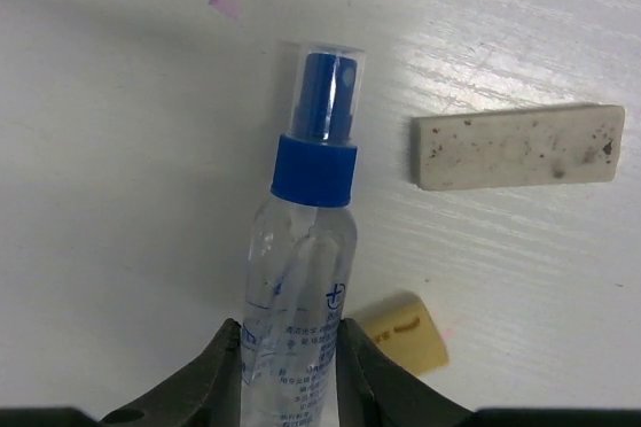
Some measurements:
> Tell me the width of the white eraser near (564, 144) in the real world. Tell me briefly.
Width-wise, the white eraser near (564, 144) comes in at 2.1 cm.
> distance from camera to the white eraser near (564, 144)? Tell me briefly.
Looking through the camera, the white eraser near (564, 144) is about 12.3 cm away.
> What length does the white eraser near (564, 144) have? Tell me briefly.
The longest visible dimension of the white eraser near (564, 144) is 5.5 cm.
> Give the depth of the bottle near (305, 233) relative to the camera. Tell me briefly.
Seen from the camera, the bottle near (305, 233) lies at a depth of 12.2 cm.
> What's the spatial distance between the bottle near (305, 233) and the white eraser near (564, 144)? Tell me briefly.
Straight-line distance, the bottle near (305, 233) to the white eraser near (564, 144): 7.6 cm.
